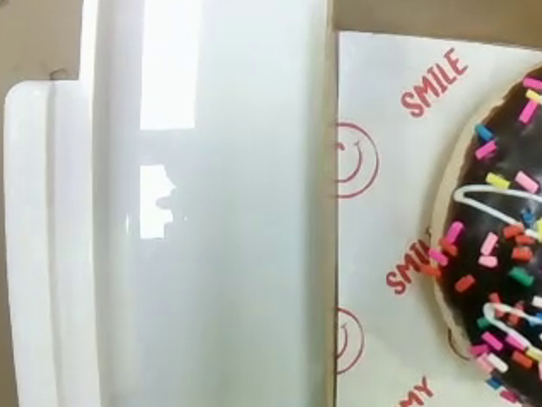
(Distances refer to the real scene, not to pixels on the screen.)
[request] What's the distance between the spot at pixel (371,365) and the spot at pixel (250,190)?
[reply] 5.3 centimetres
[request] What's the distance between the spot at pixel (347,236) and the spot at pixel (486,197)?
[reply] 3.6 centimetres
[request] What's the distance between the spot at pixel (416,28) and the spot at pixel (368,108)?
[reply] 2.3 centimetres
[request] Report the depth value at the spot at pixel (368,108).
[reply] 14.9 centimetres
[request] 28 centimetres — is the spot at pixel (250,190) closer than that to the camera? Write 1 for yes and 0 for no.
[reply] 1
